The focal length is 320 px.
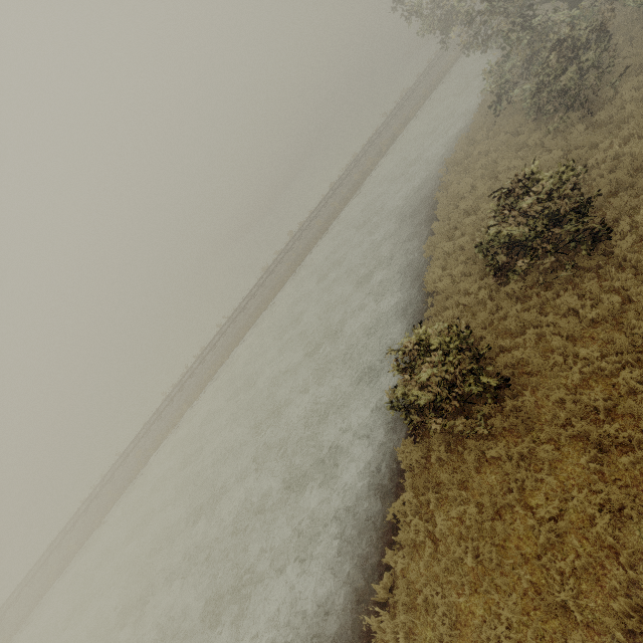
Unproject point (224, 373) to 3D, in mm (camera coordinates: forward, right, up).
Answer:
(25516, -7695, -4106)

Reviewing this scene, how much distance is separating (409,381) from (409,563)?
4.45 m

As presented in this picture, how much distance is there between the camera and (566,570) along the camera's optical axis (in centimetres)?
580

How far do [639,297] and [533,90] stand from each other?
448 inches

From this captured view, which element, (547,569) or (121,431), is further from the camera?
(121,431)

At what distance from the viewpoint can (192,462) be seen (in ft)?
66.0

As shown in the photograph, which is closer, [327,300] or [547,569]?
[547,569]

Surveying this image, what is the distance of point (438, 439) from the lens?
347 inches

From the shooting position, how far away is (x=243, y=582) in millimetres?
11555

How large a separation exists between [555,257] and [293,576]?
1266cm

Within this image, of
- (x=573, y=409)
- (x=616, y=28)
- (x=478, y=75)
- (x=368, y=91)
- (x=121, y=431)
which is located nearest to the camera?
(x=573, y=409)

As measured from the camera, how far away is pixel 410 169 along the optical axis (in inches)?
953

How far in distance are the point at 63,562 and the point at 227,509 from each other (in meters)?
18.7

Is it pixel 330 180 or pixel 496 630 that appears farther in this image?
pixel 330 180

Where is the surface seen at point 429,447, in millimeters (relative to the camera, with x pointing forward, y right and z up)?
(9469, 3181, -3714)

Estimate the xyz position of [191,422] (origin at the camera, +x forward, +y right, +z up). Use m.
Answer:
(24.20, -9.79, -7.60)

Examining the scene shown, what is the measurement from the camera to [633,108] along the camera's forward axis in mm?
11406

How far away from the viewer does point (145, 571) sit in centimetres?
1652

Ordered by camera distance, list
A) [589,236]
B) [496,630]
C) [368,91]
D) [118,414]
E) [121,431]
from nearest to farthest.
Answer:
[496,630] < [589,236] < [121,431] < [118,414] < [368,91]

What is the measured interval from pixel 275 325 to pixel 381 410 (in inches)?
548
